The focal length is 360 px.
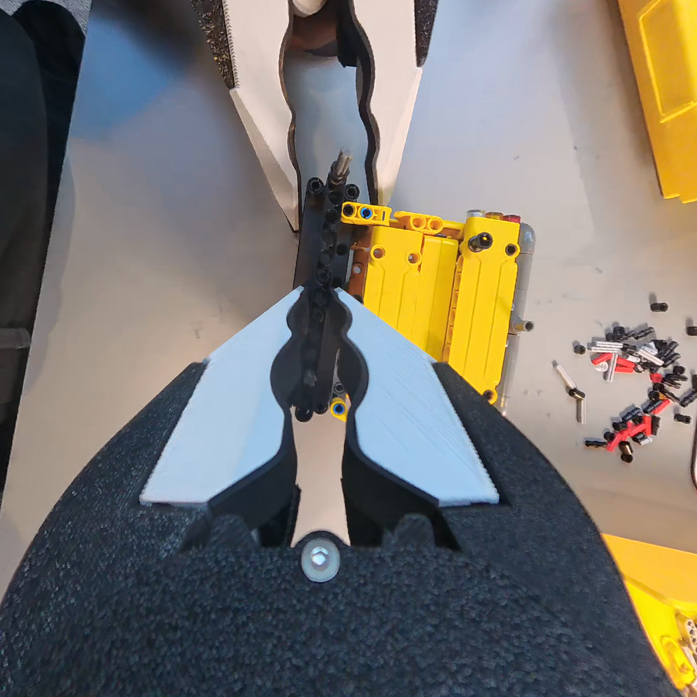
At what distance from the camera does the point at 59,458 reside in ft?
0.765

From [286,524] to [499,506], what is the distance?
23.3 cm

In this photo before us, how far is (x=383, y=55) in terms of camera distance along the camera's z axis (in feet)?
0.456

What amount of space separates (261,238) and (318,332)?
13.1 centimetres

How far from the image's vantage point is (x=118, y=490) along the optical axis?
6.3cm

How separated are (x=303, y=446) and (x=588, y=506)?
0.790 ft

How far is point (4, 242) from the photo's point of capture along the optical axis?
188mm

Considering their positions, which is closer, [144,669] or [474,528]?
[144,669]

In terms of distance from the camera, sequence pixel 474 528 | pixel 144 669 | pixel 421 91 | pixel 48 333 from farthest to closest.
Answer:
1. pixel 421 91
2. pixel 48 333
3. pixel 474 528
4. pixel 144 669

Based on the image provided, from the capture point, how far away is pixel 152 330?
23.8cm

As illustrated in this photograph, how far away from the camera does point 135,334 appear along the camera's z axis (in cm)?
23.6

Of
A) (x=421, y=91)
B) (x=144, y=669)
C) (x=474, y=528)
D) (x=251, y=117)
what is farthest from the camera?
(x=421, y=91)

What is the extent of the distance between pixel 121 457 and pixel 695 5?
0.408 m

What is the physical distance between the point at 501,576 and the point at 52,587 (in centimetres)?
6.4

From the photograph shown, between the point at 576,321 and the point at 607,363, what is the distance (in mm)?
43

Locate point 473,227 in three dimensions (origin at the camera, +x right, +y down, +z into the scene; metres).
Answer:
(0.053, -0.053, 0.157)

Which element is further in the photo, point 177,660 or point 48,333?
point 48,333

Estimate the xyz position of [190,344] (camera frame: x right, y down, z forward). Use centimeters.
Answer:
(-11.2, -0.4, 24.4)

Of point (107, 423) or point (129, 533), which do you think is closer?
point (129, 533)

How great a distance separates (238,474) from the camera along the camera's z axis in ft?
0.221

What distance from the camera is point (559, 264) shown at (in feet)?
0.966

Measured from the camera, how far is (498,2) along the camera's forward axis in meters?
0.266

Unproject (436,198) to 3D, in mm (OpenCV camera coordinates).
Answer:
(64, -114, 270)
